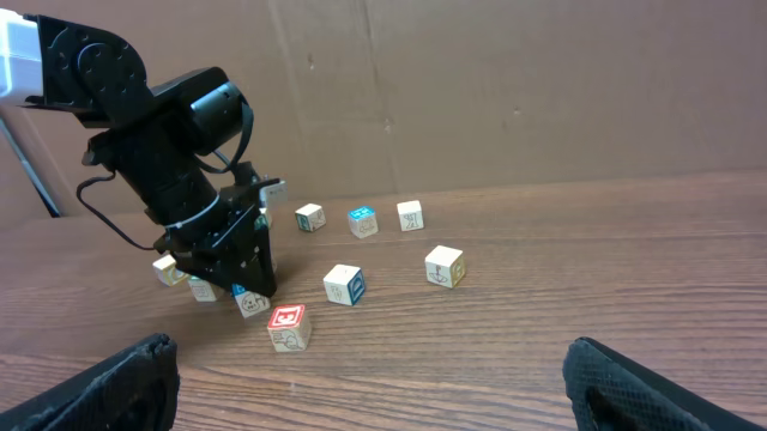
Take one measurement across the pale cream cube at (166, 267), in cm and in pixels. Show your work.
Physical size ≈ 4.0 cm
Endpoints: (158, 258), (178, 282)
Apparent size = √((178 − 158)² + (282 − 258)²) = 31 px
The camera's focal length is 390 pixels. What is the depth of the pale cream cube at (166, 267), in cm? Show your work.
Depth = focal length × physical size / apparent size = 390 × 4.0 / 31 = 50.3 cm
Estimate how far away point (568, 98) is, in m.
0.527
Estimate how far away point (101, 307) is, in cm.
49.3
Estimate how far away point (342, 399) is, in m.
0.304
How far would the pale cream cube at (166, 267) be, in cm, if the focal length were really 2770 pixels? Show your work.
Depth = focal length × physical size / apparent size = 2770 × 4.0 / 31 = 357.4 cm
